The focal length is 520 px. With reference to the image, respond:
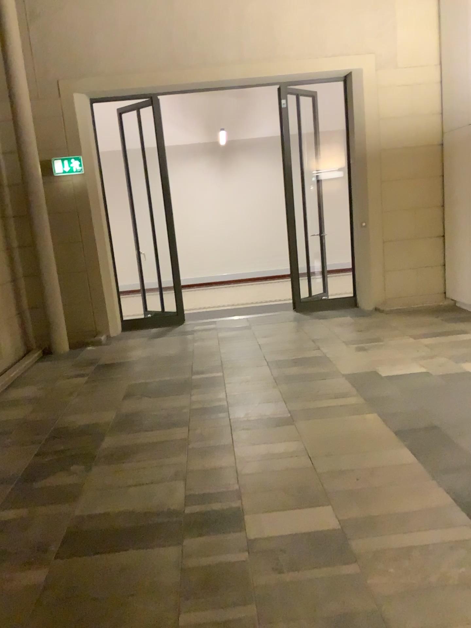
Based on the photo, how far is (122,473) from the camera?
318 centimetres

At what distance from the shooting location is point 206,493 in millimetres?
2887

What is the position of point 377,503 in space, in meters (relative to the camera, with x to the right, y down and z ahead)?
(0.73, 0.99, 2.64)

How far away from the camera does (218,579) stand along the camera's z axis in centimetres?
219

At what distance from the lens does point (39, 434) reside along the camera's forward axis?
12.8ft

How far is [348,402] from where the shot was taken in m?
4.01

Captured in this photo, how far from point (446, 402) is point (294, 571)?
2.10 meters

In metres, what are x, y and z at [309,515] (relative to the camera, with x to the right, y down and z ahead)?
(0.37, 1.03, 2.59)

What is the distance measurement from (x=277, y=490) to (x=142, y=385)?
222 cm

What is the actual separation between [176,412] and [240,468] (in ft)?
3.55

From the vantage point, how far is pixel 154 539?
8.22 feet

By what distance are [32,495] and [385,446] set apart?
213cm

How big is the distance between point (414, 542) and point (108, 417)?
99.9 inches

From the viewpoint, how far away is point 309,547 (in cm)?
234

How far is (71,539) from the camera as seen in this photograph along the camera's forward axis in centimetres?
256

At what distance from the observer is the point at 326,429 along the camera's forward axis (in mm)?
3568

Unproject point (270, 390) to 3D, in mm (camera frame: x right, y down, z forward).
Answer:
(300, 701, 4406)
